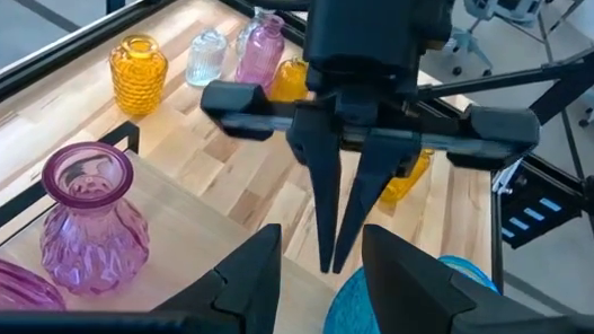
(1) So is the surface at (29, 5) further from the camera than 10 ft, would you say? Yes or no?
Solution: No.
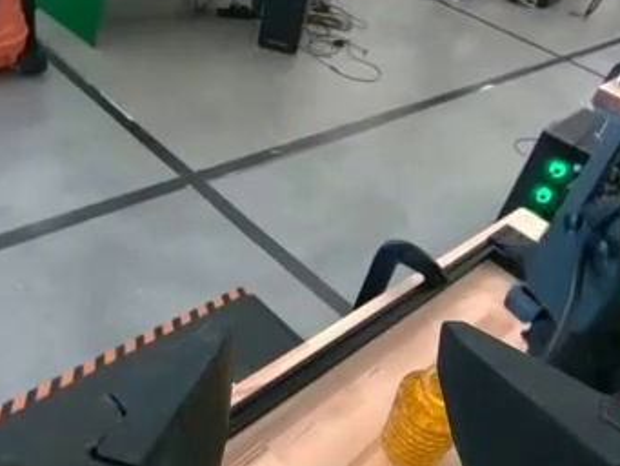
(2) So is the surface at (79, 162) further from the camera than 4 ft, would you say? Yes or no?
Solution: Yes.
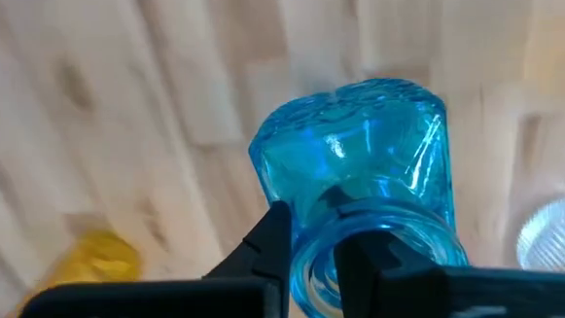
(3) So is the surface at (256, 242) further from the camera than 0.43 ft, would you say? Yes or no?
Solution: No.
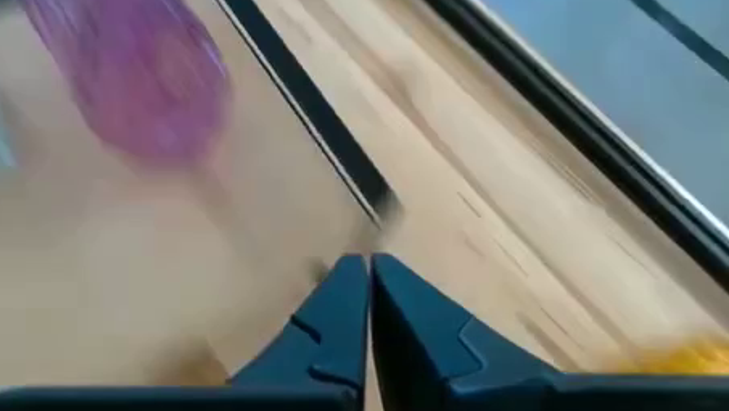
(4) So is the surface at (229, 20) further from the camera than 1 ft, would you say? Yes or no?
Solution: No.
